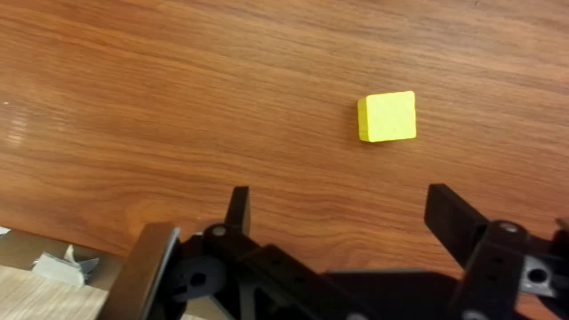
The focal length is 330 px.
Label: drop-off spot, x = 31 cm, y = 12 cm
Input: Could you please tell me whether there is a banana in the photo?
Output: No, there is no banana in the photo.
Input: How far apart, point to point, are the point at (277, 130) and the yellow cube seen at (387, 117)? Answer in a sentence.
Output: In the real scene, the point at (277, 130) and the yellow cube seen at (387, 117) are separated by 8.1 centimetres, point to point.
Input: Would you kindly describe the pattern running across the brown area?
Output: It has streaky grain lines in lighter and darker shades of brown.
Input: Estimate depth: the yellow cube seen at (387, 117). Answer in a sentence.
Output: The distance between the lens and the yellow cube seen at (387, 117) is 20.9 centimetres.
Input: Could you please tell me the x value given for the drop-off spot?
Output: The x value for the drop-off spot is 31 cm.
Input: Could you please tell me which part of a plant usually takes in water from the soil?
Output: The roots usually take in water from the soil.
Input: What's the depth of the point at (277, 130) in this frame? Answer in a sentence.
Output: The estimated depth of the point at (277, 130) from the camera is 24.7 centimetres.
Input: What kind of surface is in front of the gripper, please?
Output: It is a flat, brown surface that looks like wood.
